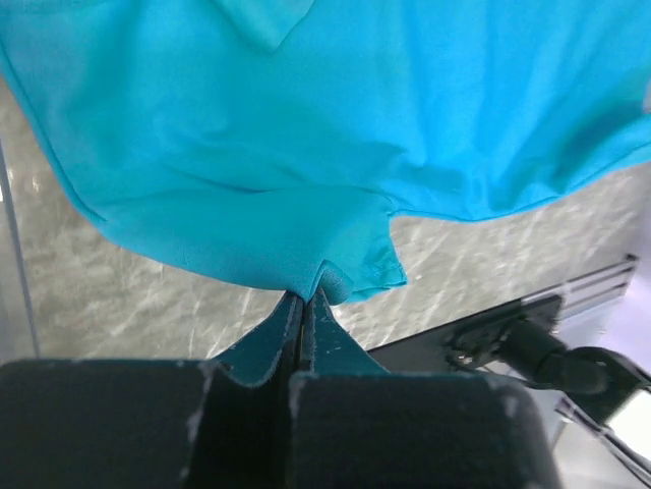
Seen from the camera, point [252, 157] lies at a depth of 24 cm.
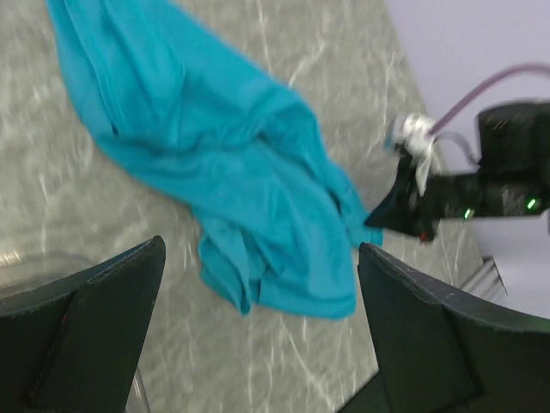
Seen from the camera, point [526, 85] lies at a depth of 60 cm.
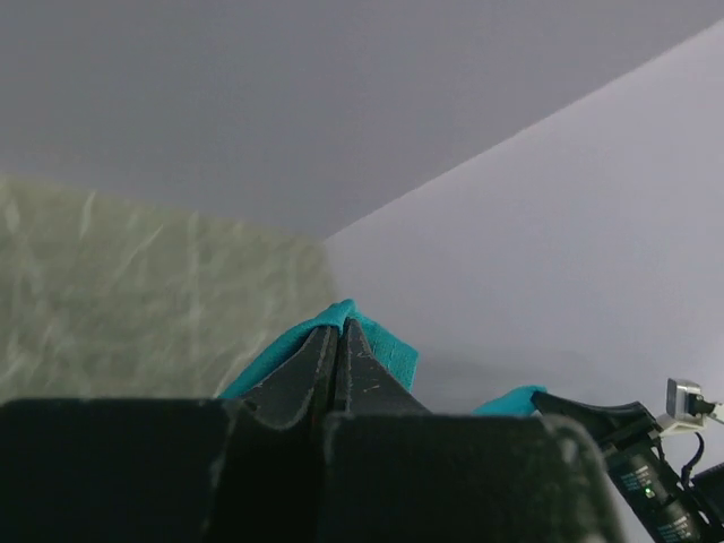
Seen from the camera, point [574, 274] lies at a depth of 73 cm.
